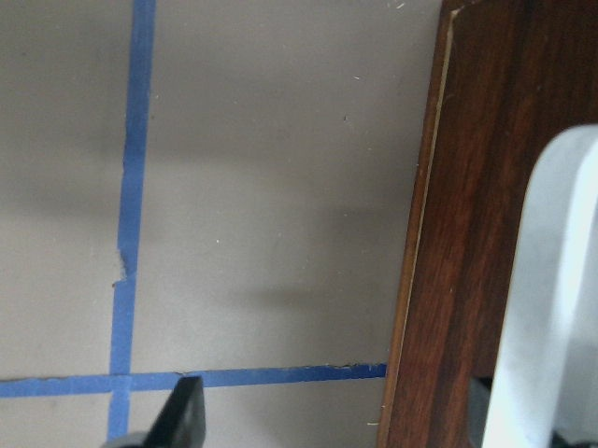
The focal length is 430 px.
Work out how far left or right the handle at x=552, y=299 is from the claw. right 0.047 m
